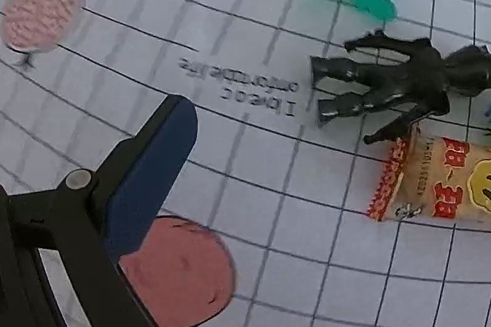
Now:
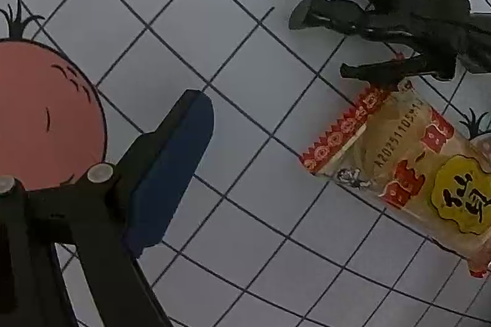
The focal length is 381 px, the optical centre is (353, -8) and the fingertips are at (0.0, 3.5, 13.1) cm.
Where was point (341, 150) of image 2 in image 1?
[392, 196]
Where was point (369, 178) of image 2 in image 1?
[418, 206]
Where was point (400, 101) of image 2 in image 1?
[417, 144]
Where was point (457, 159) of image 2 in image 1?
[482, 164]
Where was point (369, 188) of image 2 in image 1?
[422, 213]
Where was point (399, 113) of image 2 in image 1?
[419, 153]
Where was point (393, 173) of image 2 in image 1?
[434, 195]
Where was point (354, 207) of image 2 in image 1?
[423, 232]
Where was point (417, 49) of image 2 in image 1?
[413, 101]
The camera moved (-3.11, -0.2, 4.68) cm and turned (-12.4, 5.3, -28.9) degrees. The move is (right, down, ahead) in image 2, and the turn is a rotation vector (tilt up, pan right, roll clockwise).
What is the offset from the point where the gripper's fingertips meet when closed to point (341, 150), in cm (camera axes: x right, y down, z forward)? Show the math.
In image 1: (392, 196)
Lens distortion: too large to triangulate
Estimated depth ≈ 12.3 cm
Right of the camera ≈ -0.4 cm
Down from the camera ≈ 5.4 cm
Offset = (right, down, depth) - fingertips = (-0.4, 5.4, 12.3) - (0.0, 3.5, 13.1) = (-0.4, 1.9, -0.8) cm
Between the fingers? maybe
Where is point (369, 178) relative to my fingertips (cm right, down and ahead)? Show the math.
In image 1: (418, 206)
Lens distortion: too large to triangulate
Estimated depth ≈ 11.6 cm
Right of the camera ≈ 0.5 cm
Down from the camera ≈ 6.2 cm
Offset = (right, down, depth) - fingertips = (0.5, 6.2, 11.6) - (0.0, 3.5, 13.1) = (0.5, 2.7, -1.5) cm
Between the fingers? no
